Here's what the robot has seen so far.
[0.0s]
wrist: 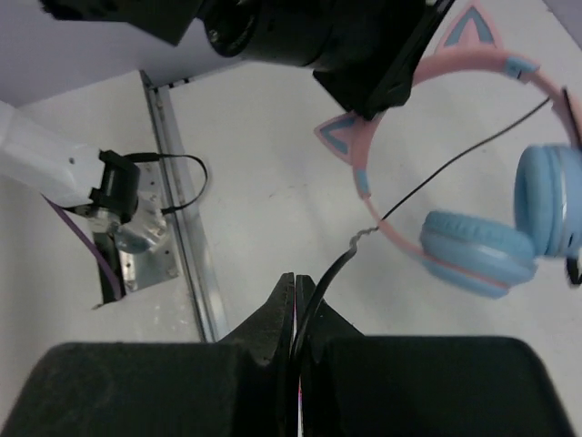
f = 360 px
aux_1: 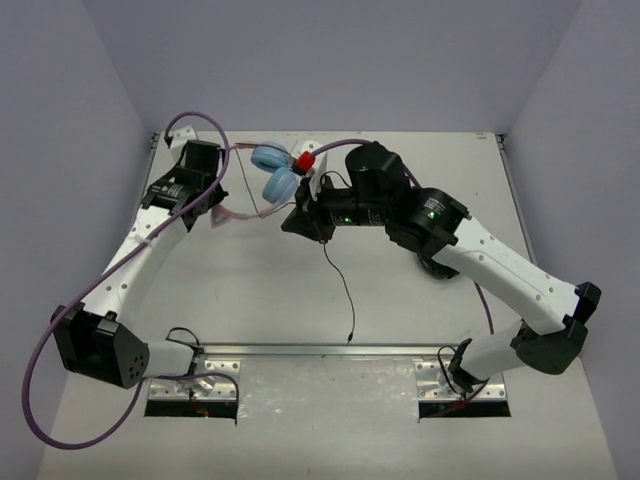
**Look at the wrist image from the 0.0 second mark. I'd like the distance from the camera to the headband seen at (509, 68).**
28.2 centimetres

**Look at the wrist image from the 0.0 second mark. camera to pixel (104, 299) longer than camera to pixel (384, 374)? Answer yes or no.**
yes

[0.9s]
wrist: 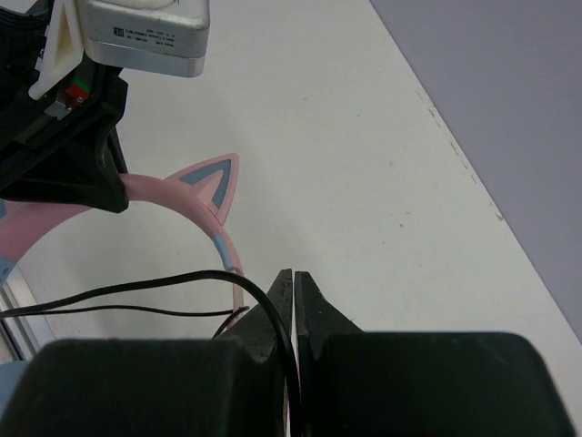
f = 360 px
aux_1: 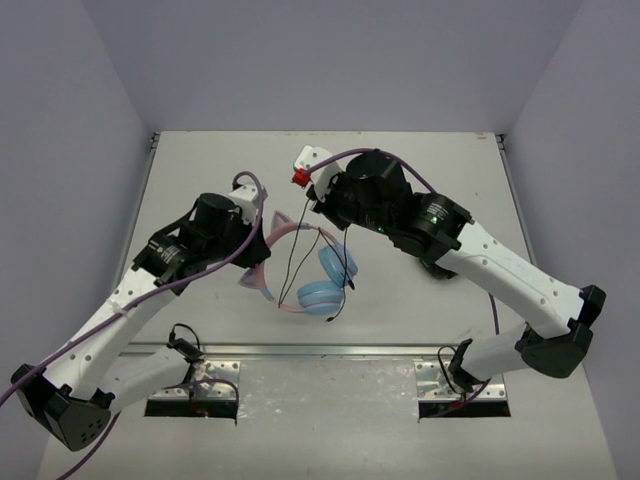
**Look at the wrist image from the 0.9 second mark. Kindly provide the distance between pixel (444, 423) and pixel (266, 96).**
58.2 centimetres

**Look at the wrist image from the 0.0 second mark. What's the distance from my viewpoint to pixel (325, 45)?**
19.5 centimetres

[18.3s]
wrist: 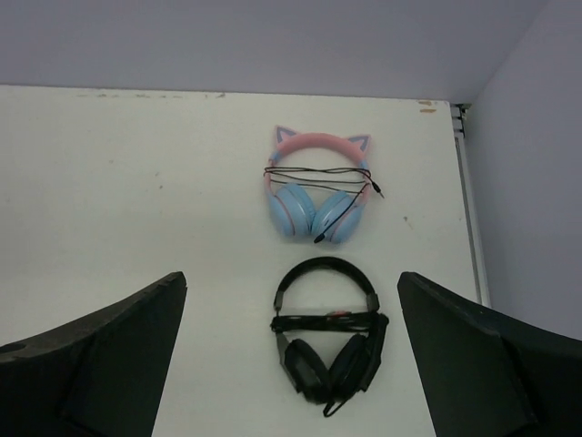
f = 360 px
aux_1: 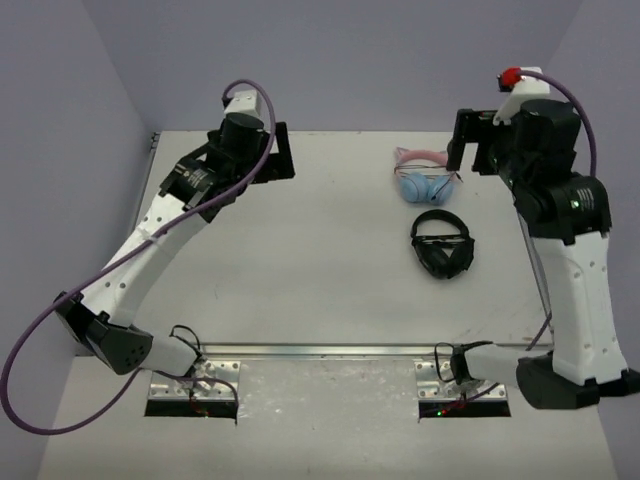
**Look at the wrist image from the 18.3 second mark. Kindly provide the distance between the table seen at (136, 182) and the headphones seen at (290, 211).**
29.1 centimetres

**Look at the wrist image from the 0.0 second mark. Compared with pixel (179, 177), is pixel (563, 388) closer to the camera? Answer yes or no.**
yes

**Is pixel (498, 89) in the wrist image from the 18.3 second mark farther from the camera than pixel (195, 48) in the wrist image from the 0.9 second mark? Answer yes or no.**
yes

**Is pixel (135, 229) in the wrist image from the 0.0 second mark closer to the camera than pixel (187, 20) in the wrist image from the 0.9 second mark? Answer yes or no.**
no

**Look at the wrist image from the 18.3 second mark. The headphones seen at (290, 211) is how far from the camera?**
53.2 centimetres

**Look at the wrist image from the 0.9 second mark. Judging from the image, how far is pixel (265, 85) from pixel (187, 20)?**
47.6 centimetres

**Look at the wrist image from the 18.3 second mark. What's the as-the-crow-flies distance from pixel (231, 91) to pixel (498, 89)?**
48.4 centimetres

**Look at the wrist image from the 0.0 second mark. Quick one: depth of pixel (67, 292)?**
52.3 centimetres

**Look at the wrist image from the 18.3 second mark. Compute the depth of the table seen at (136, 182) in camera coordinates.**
62.5 centimetres

